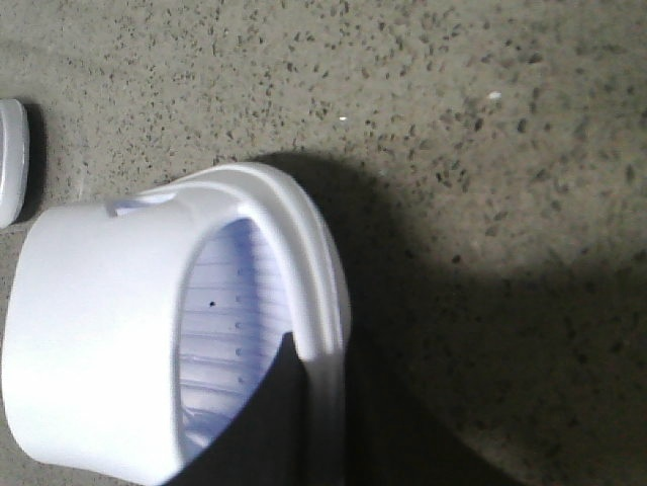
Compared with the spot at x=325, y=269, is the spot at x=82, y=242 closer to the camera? no
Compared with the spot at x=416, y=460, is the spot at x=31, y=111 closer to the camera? no
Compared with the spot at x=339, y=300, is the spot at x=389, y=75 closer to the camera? no
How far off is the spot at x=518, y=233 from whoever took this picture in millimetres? 117
